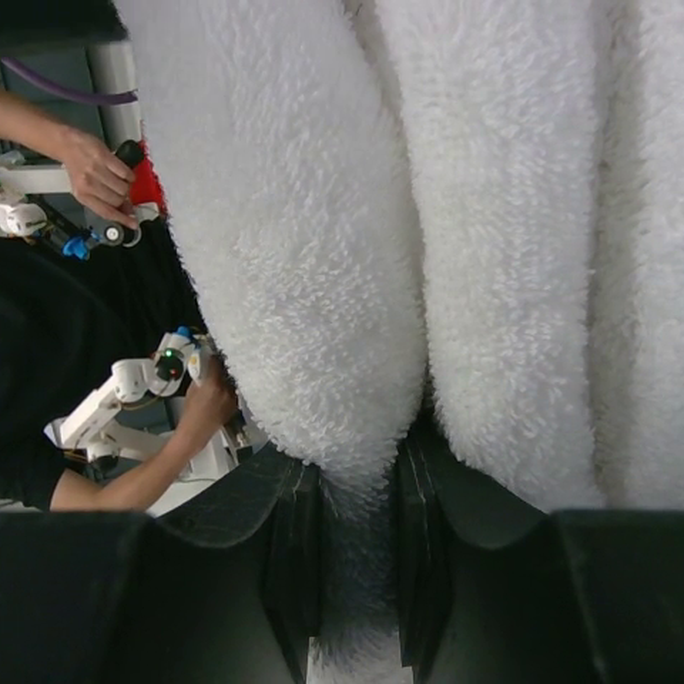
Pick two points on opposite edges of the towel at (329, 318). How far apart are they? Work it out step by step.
Actual size ≈ 3.7 cm
Edge pixels: (222, 348), (419, 294)
Size in pixels = √((419 - 222)² + (348 - 294)²) = 204 px
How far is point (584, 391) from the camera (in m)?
0.099
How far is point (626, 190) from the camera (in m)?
0.092
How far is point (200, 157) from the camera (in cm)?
9.0
